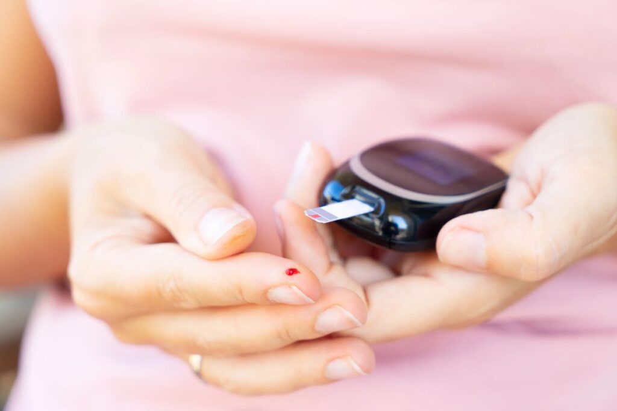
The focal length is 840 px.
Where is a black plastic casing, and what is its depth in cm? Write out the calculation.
Position in the image: (396, 212)
Edges: (319, 203), (493, 207)
Apparent size = sqrt((493 - 319)**2 + (207 - 203)**2) = 174 px
True size ~ 5.3 cm
Distance = focal length * true size / apparent size = 840 * 5.3 / 174 = 25.6 cm
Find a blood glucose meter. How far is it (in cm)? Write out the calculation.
Position in the image: (407, 191)
Edges: (305, 212), (507, 175)
Apparent size = sqrt((507 - 305)**2 + (212 - 175)**2) = 205 px
True size ~ 6.5 cm
Distance = focal length * true size / apparent size = 840 * 6.5 / 205 = 26.6 cm
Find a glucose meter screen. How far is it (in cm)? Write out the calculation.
Position in the image: (434, 167)
Edges: (396, 157), (470, 175)
Apparent size = sqrt((470 - 396)**2 + (175 - 157)**2) = 76 px
True size ~ 2.5 cm
Distance = focal length * true size / apparent size = 840 * 2.5 / 76 = 27.6 cm
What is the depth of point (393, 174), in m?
0.271
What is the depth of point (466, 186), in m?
0.271
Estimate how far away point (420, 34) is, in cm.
28.7
